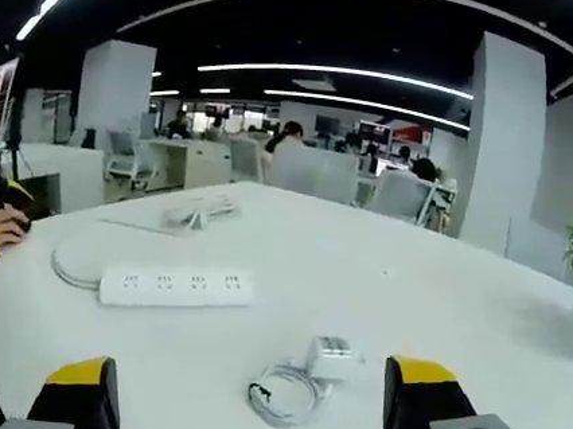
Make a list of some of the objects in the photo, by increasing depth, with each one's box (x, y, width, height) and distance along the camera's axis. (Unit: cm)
- white cable bundle: [247, 363, 85, 65], 22.9 cm
- white charger with cable: [247, 336, 111, 92], 23.9 cm
- white power strip: [98, 266, 156, 41], 33.4 cm
- white cable bundle: [164, 195, 75, 35], 62.4 cm
- white office chair: [269, 144, 90, 60], 127.3 cm
- white office chair: [369, 171, 67, 55], 180.7 cm
- white office chair: [229, 137, 35, 46], 229.7 cm
- white office chair: [105, 130, 50, 54], 300.0 cm
- computer monitor: [359, 121, 32, 26], 454.2 cm
- computer monitor: [315, 116, 25, 20], 483.8 cm

